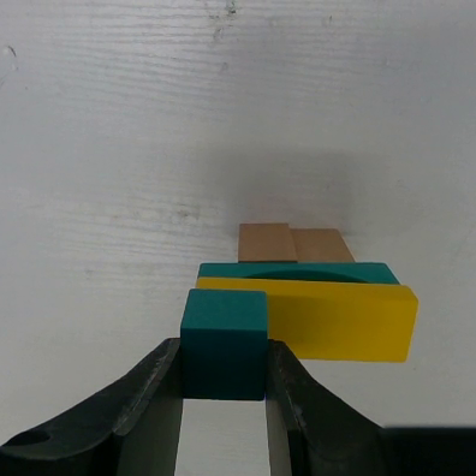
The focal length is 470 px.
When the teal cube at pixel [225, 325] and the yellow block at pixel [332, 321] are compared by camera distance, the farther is the yellow block.
